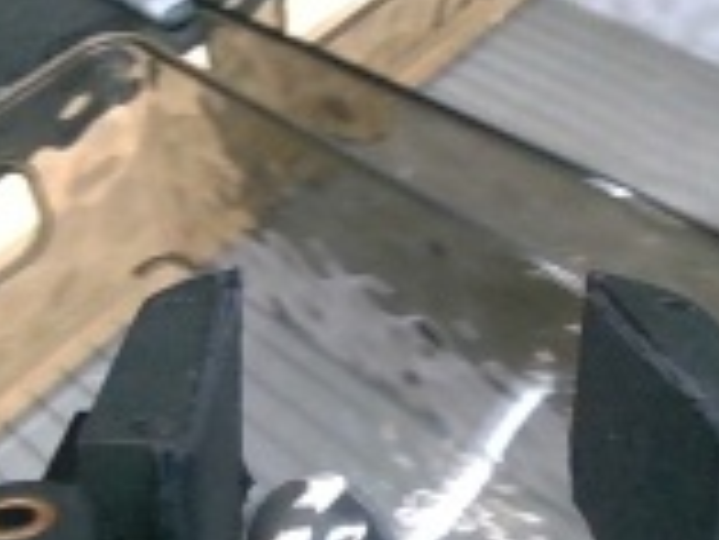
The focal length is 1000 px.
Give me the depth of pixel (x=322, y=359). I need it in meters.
~0.259 meters
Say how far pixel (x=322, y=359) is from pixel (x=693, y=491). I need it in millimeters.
~185 millimeters
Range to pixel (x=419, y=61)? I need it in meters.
~0.338 meters
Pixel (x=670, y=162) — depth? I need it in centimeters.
~30.7 centimeters
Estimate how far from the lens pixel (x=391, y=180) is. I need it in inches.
~7.8 inches
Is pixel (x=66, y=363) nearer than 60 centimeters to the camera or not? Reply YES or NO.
YES
